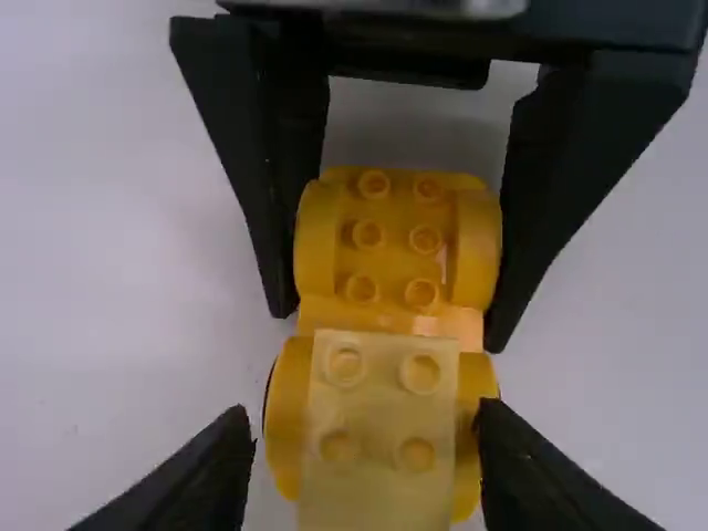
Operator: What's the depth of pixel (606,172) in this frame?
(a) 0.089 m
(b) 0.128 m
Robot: a
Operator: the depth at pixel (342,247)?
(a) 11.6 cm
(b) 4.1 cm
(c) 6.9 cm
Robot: a
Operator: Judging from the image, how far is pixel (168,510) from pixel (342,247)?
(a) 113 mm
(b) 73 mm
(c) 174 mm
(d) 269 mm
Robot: b
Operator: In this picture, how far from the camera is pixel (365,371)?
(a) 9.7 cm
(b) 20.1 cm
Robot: a
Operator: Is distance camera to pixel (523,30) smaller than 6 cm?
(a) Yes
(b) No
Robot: b
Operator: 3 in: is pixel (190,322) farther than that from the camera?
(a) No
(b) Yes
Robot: b
